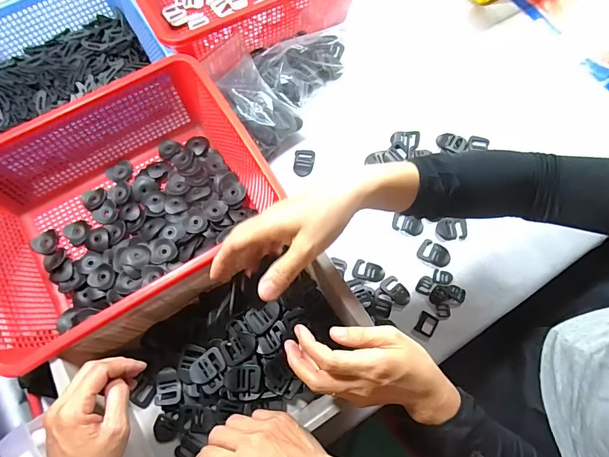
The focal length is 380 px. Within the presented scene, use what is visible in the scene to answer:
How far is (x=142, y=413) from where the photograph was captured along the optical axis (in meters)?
0.453

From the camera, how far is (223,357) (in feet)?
1.498

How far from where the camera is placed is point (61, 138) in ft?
1.643

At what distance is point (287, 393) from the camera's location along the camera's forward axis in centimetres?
44.0

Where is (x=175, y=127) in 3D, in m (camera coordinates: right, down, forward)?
(-0.199, -0.155, 0.584)

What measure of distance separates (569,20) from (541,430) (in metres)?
0.677

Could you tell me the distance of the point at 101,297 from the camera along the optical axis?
1.610 feet

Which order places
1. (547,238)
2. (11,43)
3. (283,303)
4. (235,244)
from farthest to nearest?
(11,43) → (547,238) → (283,303) → (235,244)

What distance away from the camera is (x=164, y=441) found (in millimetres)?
445

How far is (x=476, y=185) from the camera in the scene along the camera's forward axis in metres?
0.353

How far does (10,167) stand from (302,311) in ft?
1.378

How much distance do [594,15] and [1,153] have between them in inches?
37.79

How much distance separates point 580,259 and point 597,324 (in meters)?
0.093

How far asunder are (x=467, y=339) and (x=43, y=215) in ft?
1.972

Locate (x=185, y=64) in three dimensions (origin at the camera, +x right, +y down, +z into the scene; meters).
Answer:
(-0.156, -0.215, 0.497)

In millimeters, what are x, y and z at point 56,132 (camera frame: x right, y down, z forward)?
(-321, -124, 492)

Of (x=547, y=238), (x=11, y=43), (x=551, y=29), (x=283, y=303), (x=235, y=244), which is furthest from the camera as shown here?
(x=551, y=29)

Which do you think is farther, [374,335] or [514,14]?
[514,14]

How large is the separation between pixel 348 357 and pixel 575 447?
1.217ft

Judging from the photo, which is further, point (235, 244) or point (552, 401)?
point (552, 401)

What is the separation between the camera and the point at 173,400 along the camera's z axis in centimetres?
45.0

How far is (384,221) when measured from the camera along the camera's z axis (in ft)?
1.760

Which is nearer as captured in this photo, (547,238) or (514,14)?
(547,238)
